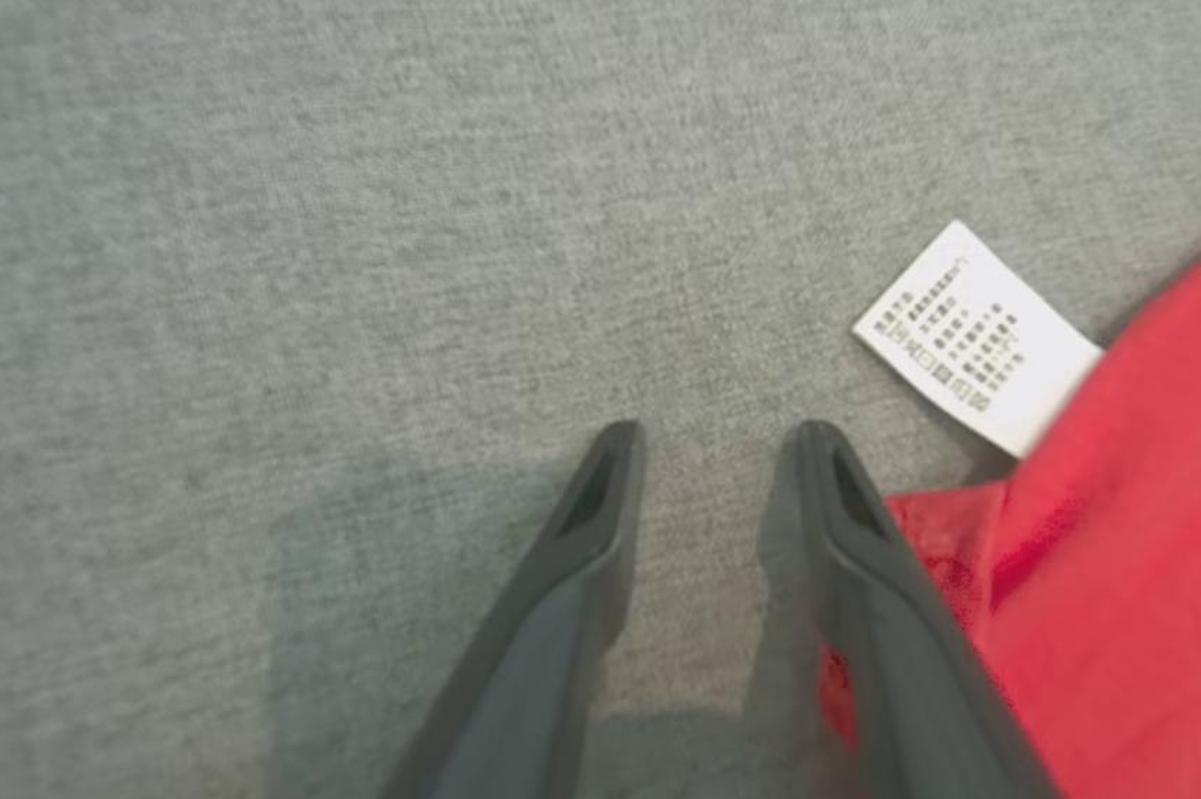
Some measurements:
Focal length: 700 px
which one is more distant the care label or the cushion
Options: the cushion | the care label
the care label
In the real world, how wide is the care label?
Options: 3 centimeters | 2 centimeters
3 centimeters
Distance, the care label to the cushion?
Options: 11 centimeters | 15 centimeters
11 centimeters
